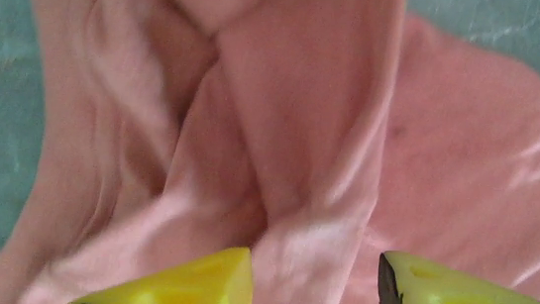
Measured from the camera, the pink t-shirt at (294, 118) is 13 centimeters away.
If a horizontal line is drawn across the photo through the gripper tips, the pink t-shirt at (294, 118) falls above it.
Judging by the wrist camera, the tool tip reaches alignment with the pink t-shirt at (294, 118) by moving up.
